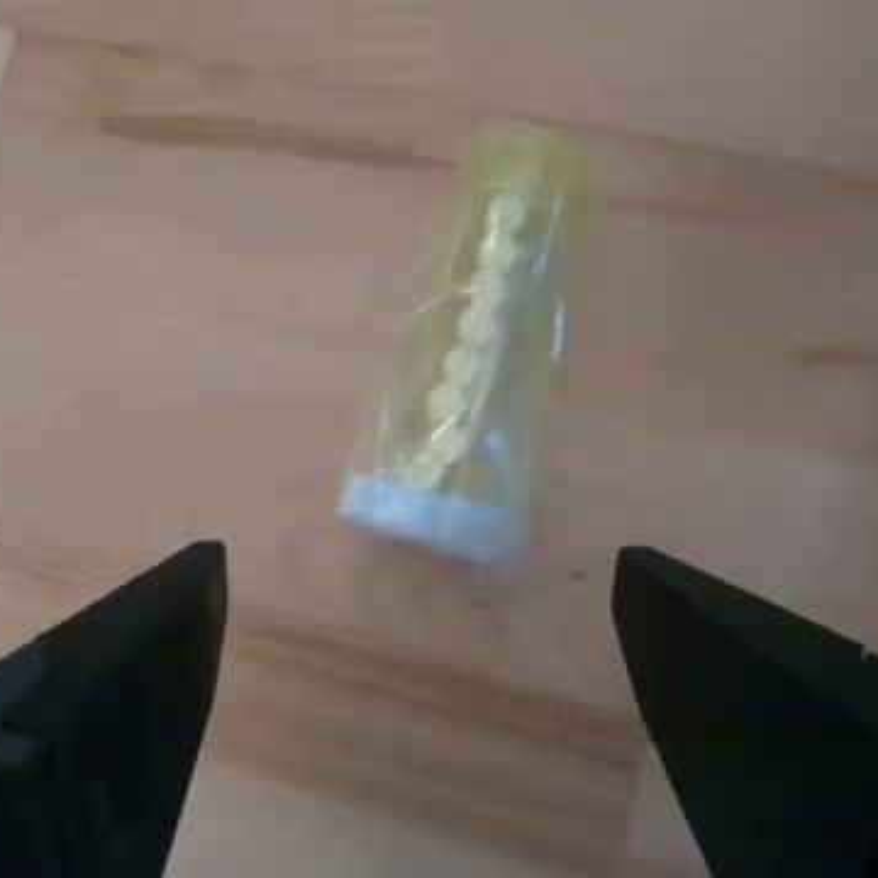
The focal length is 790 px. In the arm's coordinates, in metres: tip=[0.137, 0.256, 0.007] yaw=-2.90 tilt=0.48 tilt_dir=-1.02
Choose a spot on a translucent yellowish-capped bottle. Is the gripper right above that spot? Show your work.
Translucent yellowish-capped bottle: at (437, 488)
Going straight down, the gripper lands at: (434, 562)
Offset right in the image ~ 0.001 m
Offset up in the image ~ 0.012 m
Image right, in the arm's axes = (cos(yaw), sin(yaw)) = (cos(-2.90), sin(-2.90)) = (-0.971, -0.239)
Image up, in the arm's axes = (-sin(yaw), cos(yaw)) = (0.239, -0.971)
Move = offset right * image right + offset up * image up = 0.001 * (-0.971, -0.239) + 0.012 * (0.239, -0.971) = (0.002, -0.012) m
Goal = tip + move = (0.137, 0.256) + (0.002, -0.012) = (0.139, 0.244) m
Length of the move = sqrt(0.002**2 + (-0.012)**2) = 0.012 m
Lined up (within 0.02 m)? 0.012 < 0.02, so yes
